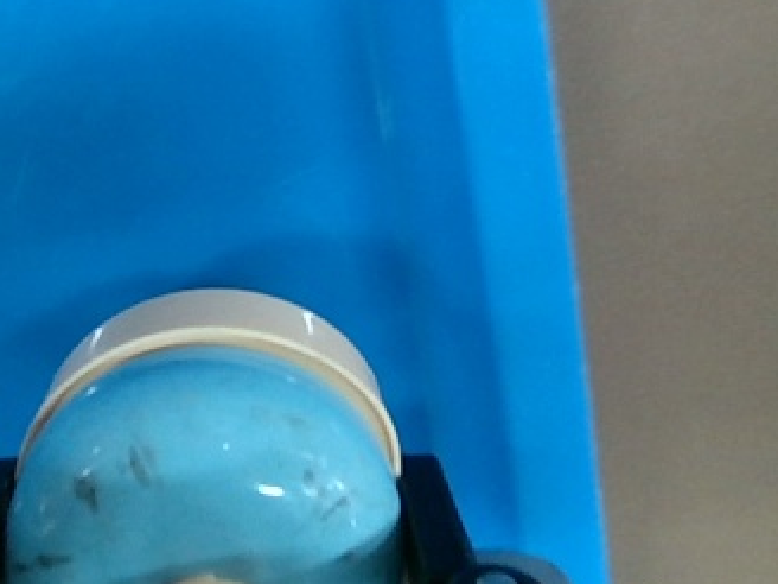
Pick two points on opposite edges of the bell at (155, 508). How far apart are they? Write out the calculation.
Physical size: about 5.4 cm
Edges: (10, 508), (399, 508)
Size in the image = 399 - 10 = 389 px
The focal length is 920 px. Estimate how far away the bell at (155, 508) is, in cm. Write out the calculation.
Distance from the camera = focal length * physical size / size in the image = 920 * 5.4 / 389 = 12.8 cm
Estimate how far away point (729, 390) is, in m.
0.187
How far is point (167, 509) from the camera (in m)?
0.116
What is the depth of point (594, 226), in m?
0.178
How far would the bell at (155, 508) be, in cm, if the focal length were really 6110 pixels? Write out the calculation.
Distance from the camera = focal length * physical size / size in the image = 6110 * 5.4 / 389 = 84.8 cm
